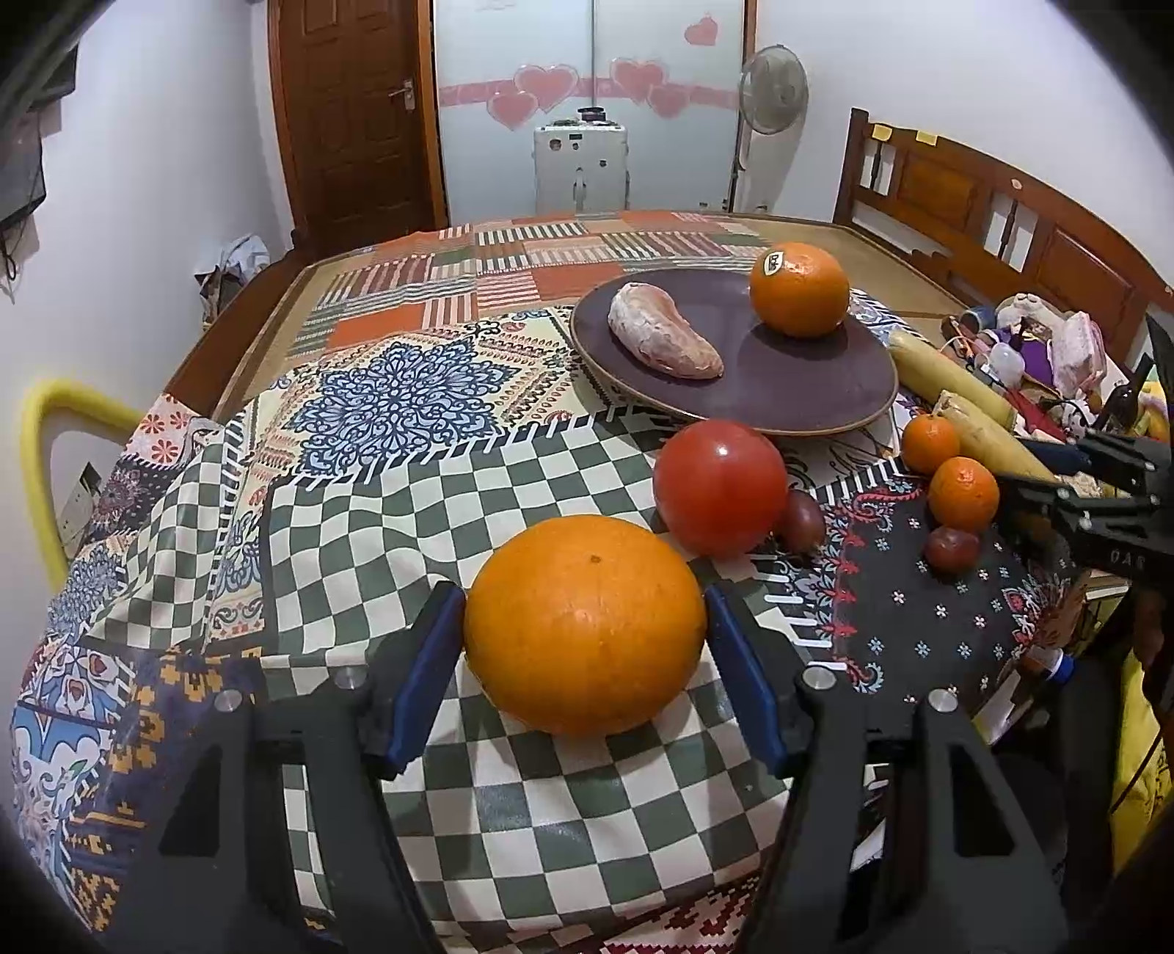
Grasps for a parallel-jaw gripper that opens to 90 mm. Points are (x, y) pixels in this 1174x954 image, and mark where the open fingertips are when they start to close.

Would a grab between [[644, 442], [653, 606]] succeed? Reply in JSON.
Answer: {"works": false, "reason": "slips"}

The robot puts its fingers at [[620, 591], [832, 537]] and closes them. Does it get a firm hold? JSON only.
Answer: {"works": false, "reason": "slips"}

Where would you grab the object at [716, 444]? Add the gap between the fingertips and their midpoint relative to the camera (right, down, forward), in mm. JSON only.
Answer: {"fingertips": [[623, 519], [792, 504]], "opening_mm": 66, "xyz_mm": [45, 14, 160]}

